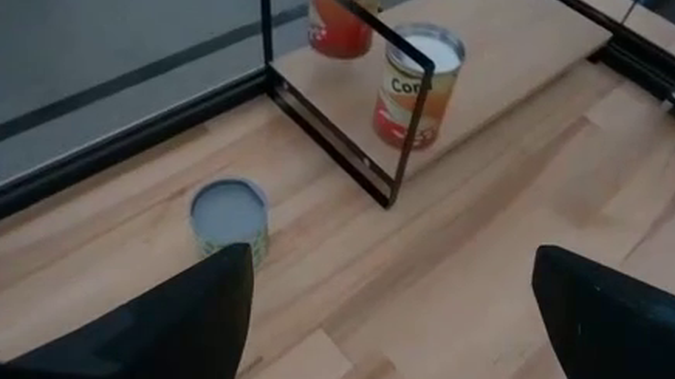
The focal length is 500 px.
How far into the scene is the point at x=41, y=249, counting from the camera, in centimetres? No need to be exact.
Approx. 44 centimetres.
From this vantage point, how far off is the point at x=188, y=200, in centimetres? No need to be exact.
Approx. 48 centimetres.
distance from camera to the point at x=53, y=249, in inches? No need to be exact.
Approx. 17 inches.
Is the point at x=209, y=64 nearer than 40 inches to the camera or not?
No.
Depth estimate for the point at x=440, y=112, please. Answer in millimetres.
Approx. 450 millimetres.
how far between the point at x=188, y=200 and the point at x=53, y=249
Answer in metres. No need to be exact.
Approx. 0.12 metres.
